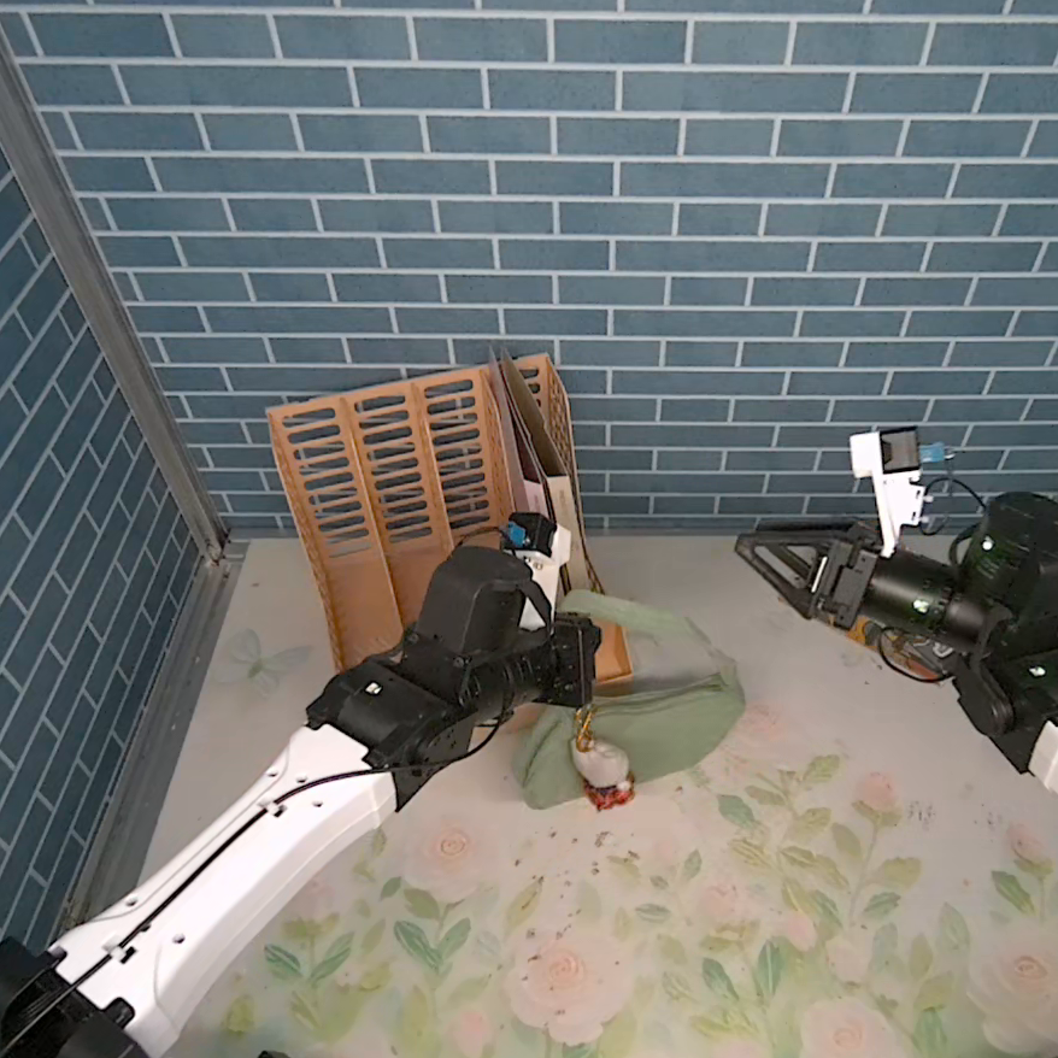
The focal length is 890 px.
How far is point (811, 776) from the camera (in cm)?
99.5
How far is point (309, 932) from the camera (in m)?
0.883
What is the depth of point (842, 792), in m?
0.991
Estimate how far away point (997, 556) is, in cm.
57.3
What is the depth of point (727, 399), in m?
1.100
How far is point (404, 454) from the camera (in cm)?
107.7
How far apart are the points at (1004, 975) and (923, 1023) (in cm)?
9.8
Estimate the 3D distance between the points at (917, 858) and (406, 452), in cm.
74.2
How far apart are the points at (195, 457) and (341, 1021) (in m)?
0.737
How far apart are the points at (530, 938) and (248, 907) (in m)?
0.470
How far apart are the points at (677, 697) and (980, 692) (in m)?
0.350
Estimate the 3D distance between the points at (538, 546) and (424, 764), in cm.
20.1
